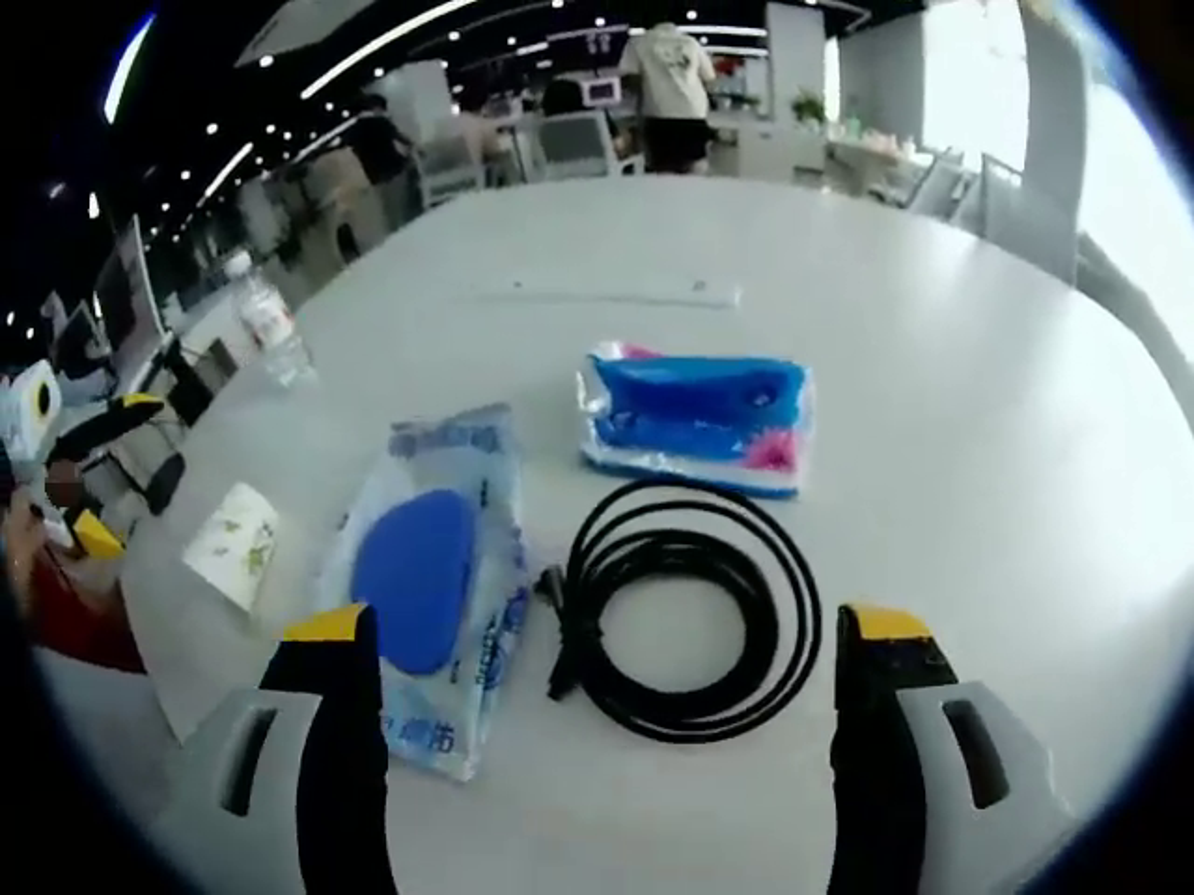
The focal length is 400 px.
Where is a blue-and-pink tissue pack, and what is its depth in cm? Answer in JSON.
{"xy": [719, 420], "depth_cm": 22.9}
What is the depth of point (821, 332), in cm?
29.6
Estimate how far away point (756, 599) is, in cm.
16.3
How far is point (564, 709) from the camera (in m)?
0.146
